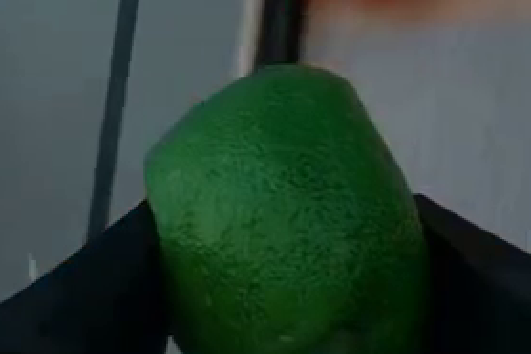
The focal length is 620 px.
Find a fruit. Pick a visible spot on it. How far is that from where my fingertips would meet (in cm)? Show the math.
Where the fingertips would meet: at (296, 228), depth ≈ 11.0 cm
Fruit: at (293, 242), depth ≈ 8.2 cm
Ahead = object depth − fingertip depth = 8.2 − 11.0 = -2.8 cm
Right of the fingertips ≈ -0.3 cm
Down from the fingertips ≈ -0.3 cm
Straight-line distance = √(ahead² + right² + down²) = √((-2.8)² + (-0.3)² + (-0.3)²) = 2.8 cm
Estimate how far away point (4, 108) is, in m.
1.93
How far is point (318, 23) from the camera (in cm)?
32.0
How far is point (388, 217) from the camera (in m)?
0.08
